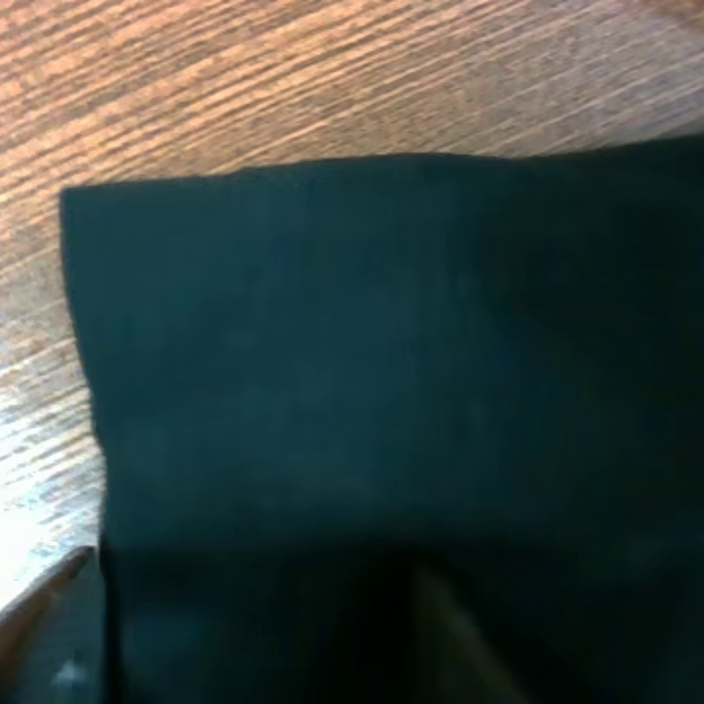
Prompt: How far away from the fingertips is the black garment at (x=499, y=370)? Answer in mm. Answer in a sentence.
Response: It measures 48 mm.

